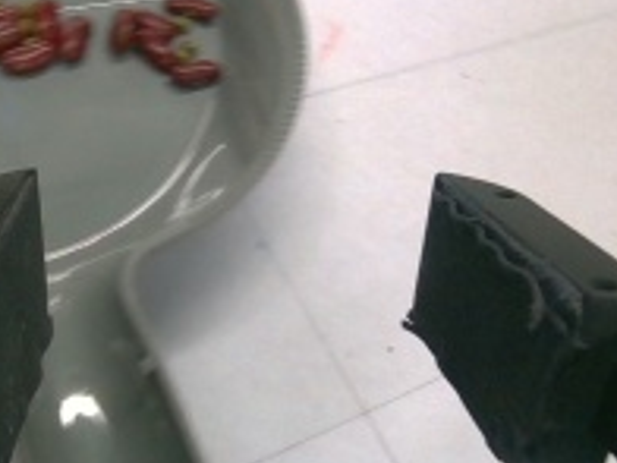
| the point at 118,316 depth (from camera) | 15.3 cm |
| measured depth of the point at 306,190 | 19.2 cm |
| the point at 278,285/the point at 347,77 farther from lens | the point at 347,77 |
